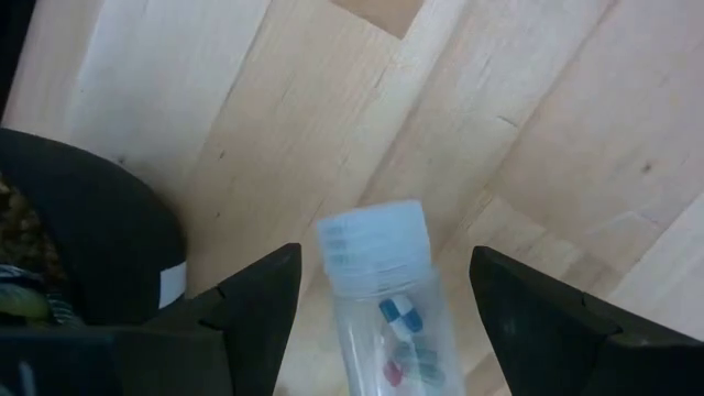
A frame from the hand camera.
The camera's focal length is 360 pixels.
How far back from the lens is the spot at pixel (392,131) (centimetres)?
11.2 cm.
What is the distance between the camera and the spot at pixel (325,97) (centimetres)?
11.7 cm.
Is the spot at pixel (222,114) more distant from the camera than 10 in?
No.
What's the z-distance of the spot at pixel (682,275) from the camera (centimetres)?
9.7 cm.
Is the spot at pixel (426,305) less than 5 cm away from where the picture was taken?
No.
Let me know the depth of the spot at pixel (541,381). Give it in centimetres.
7.1 cm.
